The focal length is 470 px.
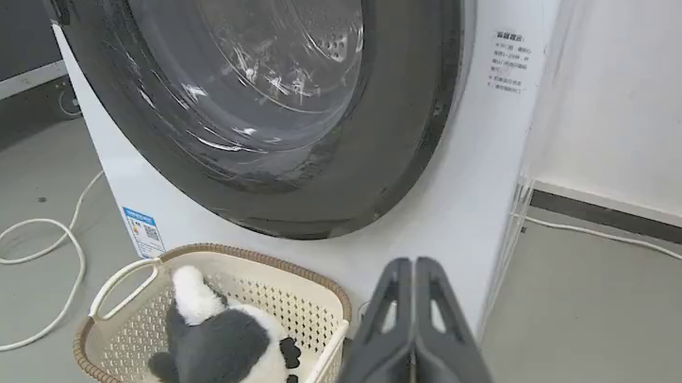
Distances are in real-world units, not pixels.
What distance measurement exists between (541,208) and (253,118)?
0.69 metres

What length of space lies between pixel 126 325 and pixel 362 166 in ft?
1.32

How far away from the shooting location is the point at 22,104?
59.79 inches

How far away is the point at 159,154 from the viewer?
609 millimetres

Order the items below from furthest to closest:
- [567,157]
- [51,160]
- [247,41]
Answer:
[51,160], [567,157], [247,41]

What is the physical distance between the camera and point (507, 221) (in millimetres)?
452

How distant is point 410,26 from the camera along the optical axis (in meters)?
0.37

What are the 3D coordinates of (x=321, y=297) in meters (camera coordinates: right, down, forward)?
(-0.027, 0.143, 0.625)

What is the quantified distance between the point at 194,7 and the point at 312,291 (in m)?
0.37

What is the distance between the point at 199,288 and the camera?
2.082 ft

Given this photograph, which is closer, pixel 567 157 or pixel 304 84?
pixel 304 84

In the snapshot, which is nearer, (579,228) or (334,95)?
(334,95)

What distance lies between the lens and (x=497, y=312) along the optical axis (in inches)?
29.67

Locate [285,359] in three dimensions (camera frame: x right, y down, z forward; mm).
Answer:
(-72, 215, 589)

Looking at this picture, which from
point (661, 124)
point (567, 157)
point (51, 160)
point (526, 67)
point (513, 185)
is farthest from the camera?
point (51, 160)

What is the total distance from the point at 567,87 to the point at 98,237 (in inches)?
37.24

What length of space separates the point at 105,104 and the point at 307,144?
0.27 m

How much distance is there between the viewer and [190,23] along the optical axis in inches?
23.23

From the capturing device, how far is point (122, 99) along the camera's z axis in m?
0.60

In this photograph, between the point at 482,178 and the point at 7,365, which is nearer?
the point at 482,178

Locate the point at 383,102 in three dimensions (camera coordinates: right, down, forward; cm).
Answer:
(3.7, -7.7, 41.1)

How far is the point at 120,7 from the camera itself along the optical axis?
1.854 ft

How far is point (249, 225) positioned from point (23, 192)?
0.79 m
